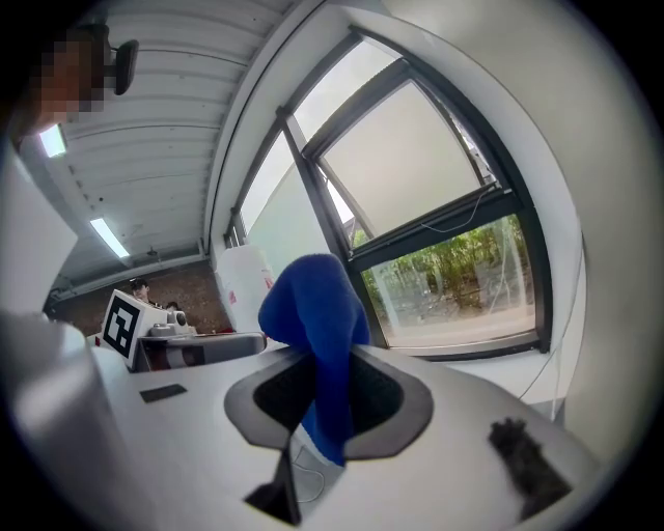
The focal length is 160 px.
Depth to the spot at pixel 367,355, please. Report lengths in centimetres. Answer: roughly 8.0 centimetres
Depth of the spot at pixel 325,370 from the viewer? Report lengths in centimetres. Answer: roughly 8.5 centimetres
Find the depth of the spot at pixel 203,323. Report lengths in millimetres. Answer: roughly 2702 millimetres
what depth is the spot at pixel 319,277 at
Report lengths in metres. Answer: roughly 0.101 metres
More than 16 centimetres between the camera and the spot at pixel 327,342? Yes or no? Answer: no
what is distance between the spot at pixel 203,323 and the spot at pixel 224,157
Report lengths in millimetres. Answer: roughly 3245 millimetres
